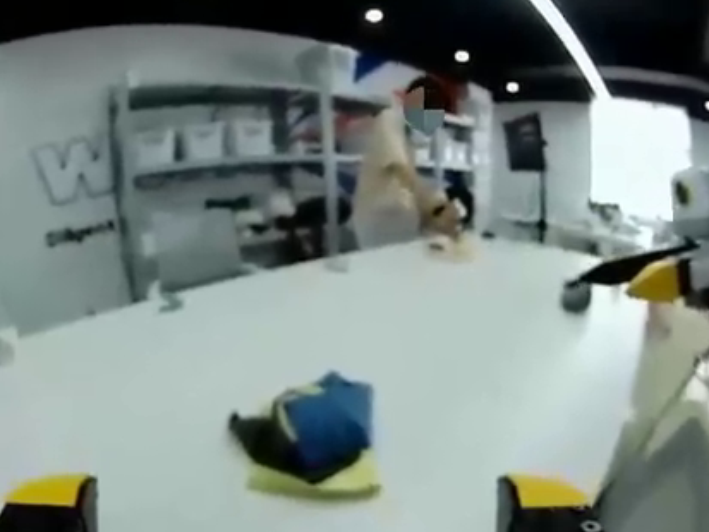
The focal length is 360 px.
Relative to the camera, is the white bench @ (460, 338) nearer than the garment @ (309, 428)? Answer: Nope.
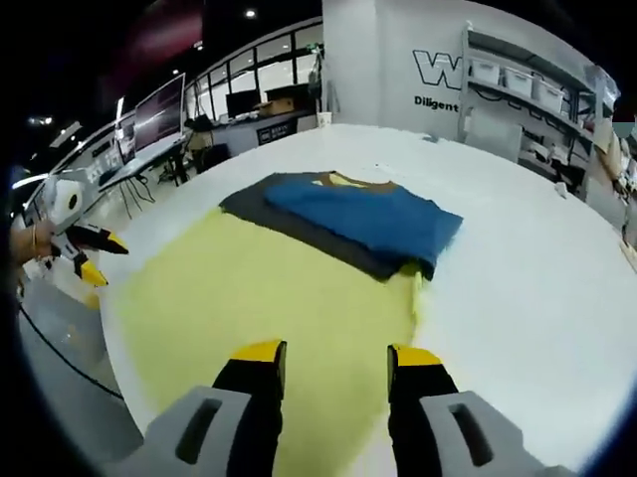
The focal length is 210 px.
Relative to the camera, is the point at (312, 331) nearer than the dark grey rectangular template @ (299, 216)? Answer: Yep.
